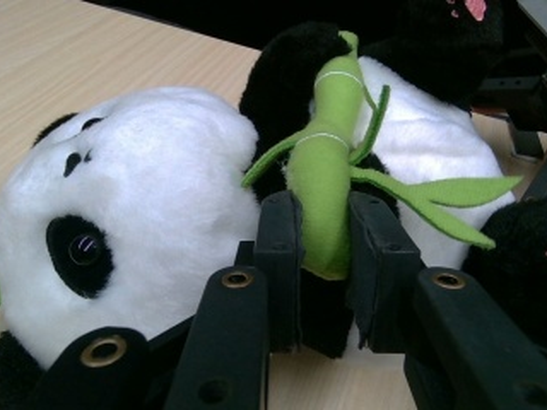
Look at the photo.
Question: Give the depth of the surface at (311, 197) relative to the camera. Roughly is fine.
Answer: Roughly 10 centimetres from the viewpoint.

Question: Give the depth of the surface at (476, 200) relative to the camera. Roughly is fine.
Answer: Roughly 12 centimetres from the viewpoint.

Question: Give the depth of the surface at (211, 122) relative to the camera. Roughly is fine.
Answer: Roughly 14 centimetres from the viewpoint.

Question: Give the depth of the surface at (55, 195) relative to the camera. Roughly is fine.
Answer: Roughly 12 centimetres from the viewpoint.

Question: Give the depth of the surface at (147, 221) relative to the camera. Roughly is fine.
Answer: Roughly 12 centimetres from the viewpoint.

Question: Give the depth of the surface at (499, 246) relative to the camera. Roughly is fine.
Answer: Roughly 13 centimetres from the viewpoint.

